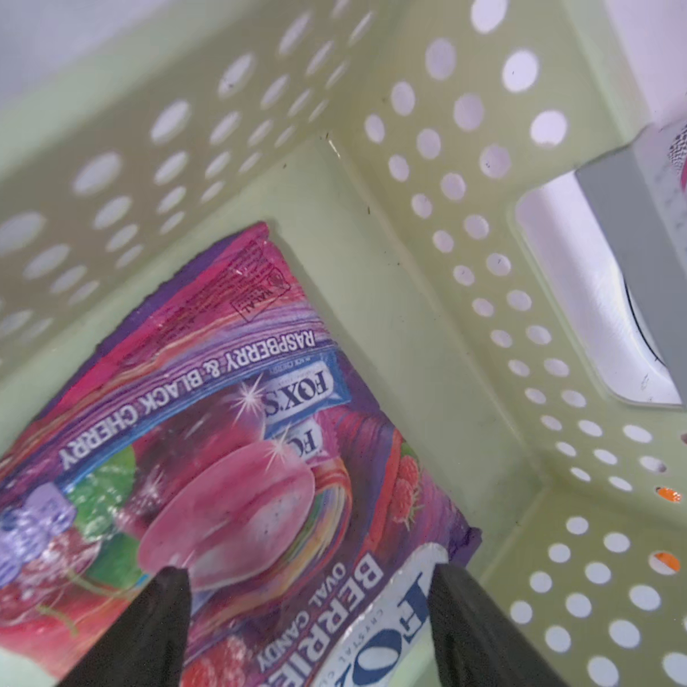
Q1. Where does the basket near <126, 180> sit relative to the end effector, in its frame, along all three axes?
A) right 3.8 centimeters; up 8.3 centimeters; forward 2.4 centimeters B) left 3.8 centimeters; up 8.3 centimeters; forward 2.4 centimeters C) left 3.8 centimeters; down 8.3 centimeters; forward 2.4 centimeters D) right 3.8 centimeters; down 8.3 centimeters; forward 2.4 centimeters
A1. B)

